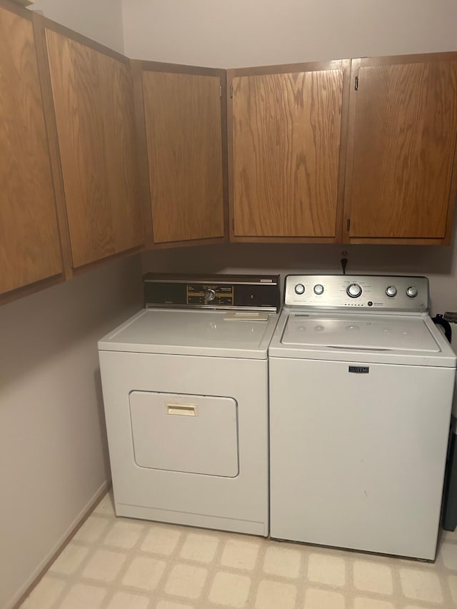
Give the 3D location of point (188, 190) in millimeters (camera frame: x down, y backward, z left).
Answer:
(-506, -1995, 179)

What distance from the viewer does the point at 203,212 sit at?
205cm

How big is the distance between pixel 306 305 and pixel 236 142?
0.81 meters

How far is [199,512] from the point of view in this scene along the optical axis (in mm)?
1959

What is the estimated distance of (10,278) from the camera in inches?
49.2

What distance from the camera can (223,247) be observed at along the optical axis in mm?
2459

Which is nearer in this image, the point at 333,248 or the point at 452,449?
the point at 452,449

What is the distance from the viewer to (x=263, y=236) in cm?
207

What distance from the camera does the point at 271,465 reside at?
181cm

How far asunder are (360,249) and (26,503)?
1.87 m

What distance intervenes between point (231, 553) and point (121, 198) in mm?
1522

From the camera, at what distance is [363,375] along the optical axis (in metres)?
1.63

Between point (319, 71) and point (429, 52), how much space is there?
0.57 metres

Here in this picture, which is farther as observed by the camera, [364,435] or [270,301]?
[270,301]

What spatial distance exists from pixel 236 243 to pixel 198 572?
154 cm

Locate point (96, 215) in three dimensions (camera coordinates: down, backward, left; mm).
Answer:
(-322, -1639, 482)

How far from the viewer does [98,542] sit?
1943 mm

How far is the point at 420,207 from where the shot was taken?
1.86 metres

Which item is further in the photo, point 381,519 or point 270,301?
point 270,301

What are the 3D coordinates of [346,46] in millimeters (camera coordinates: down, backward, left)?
(-1191, -2074, -545)

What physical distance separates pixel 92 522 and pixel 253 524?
2.46ft
